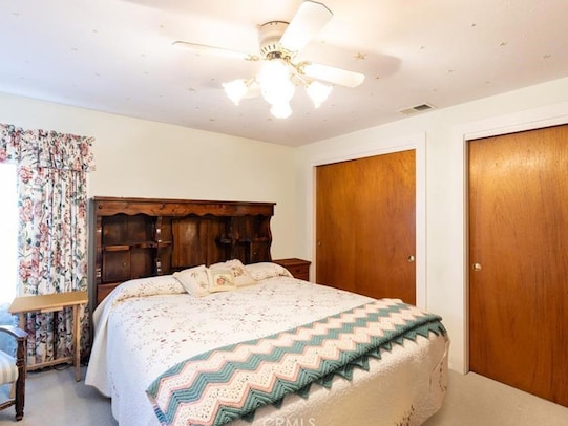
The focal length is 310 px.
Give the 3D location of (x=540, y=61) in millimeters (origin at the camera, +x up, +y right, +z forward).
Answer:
(1006, 1697, 2023)

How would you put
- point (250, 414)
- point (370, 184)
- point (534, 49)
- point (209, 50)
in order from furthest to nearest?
point (370, 184), point (534, 49), point (209, 50), point (250, 414)

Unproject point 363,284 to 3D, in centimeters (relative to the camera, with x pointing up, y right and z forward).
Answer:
(-87, 96, 372)

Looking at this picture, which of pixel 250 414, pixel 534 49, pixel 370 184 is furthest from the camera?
pixel 370 184

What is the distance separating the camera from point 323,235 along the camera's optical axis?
427cm

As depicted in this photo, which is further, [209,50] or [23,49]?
[23,49]

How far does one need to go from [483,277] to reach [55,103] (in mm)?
4240

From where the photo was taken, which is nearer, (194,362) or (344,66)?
(194,362)

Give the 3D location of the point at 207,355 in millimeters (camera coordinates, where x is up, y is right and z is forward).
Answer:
(-694, -374, 1510)

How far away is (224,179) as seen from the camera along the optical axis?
3907 millimetres

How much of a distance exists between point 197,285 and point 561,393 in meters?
3.04

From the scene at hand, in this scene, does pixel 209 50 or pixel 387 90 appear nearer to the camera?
pixel 209 50

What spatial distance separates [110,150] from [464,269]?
3.61m

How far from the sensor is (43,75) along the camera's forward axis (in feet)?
7.40

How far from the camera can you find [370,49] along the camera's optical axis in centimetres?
188

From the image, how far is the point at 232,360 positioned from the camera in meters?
1.45

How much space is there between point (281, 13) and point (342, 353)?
1749 millimetres

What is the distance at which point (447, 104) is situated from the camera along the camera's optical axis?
9.25 feet

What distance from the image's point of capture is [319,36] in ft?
5.73

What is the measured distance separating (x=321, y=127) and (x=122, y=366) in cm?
293

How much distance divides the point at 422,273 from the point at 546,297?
3.12 ft

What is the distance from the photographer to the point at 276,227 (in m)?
4.40

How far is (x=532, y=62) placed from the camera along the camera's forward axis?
2035mm
